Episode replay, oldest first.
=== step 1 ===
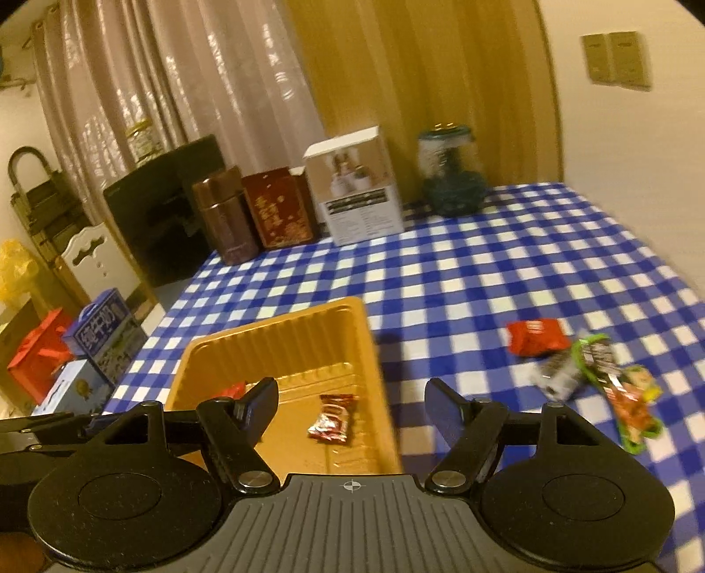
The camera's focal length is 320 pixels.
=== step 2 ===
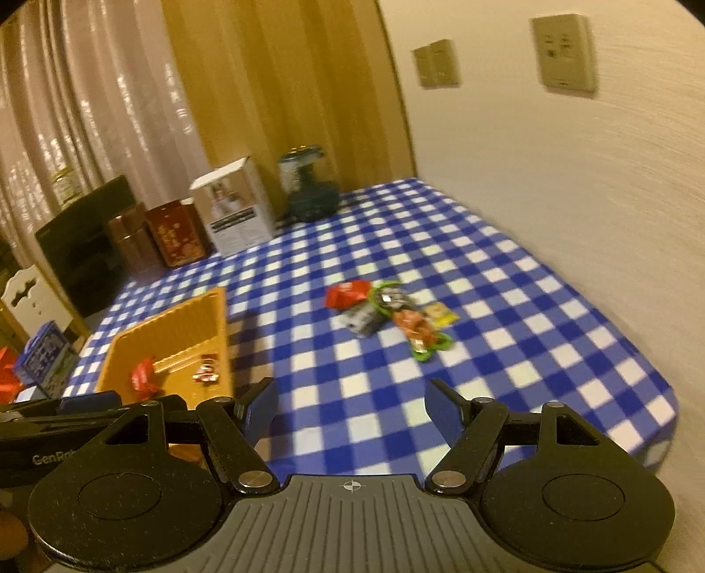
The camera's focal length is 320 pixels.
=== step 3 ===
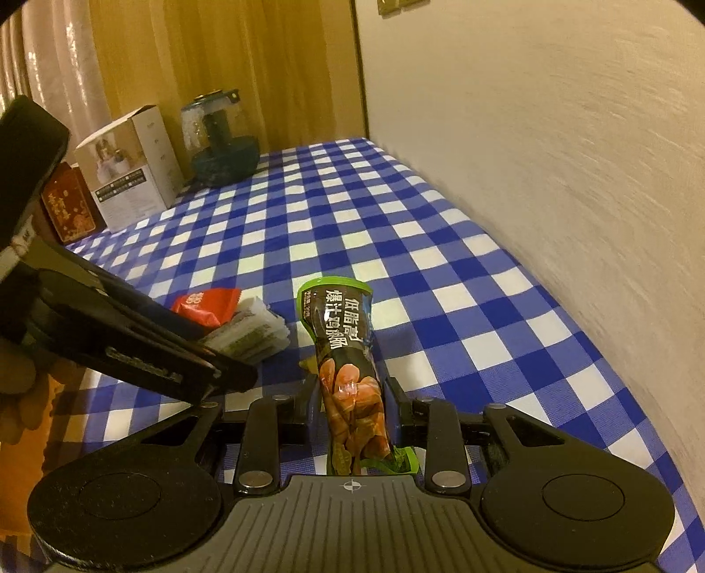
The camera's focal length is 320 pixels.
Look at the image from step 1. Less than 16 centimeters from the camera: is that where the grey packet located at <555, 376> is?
No

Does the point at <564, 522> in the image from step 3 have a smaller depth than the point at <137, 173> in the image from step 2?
Yes

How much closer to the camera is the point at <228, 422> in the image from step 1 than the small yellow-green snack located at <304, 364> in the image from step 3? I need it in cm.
13.7 centimeters

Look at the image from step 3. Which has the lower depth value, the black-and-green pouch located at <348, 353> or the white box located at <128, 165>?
The black-and-green pouch

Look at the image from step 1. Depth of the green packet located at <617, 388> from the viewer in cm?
19.8 centimeters

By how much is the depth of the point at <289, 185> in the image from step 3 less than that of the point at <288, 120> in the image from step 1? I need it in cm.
87.9 centimeters

